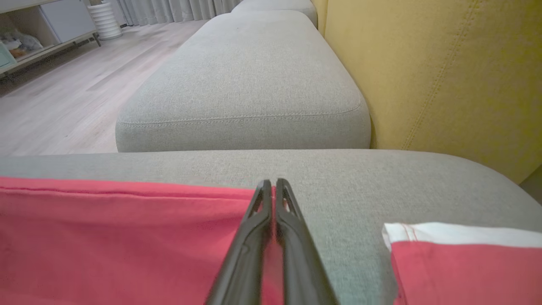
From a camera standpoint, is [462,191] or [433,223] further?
[462,191]

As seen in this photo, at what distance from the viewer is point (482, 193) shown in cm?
21.3

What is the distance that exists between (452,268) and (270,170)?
0.173 meters

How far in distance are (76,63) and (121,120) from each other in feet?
7.504

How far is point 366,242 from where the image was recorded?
0.167 metres

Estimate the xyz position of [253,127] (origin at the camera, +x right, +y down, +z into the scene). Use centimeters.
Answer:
(-3.4, -8.0, 39.6)

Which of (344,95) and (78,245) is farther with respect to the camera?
(344,95)

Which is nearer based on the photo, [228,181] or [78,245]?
[78,245]

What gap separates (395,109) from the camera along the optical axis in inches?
14.60

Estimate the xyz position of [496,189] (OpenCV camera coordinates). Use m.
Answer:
(0.248, 0.023, 0.220)

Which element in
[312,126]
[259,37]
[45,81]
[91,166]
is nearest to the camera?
[91,166]

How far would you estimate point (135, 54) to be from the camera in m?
1.881

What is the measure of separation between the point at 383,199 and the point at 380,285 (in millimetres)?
85

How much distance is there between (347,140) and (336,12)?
2.401ft

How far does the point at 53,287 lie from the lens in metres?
0.138

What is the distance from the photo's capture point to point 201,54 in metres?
0.577

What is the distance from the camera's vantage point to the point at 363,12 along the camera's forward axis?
20.80 inches

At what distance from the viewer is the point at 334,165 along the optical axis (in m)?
0.248

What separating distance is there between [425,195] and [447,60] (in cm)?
19.9

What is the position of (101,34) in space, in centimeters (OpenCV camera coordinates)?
(-200.2, -159.0, 236.3)

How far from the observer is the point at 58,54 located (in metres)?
2.164

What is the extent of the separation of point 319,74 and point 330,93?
0.080 m

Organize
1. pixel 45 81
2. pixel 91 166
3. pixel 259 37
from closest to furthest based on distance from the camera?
pixel 91 166
pixel 259 37
pixel 45 81
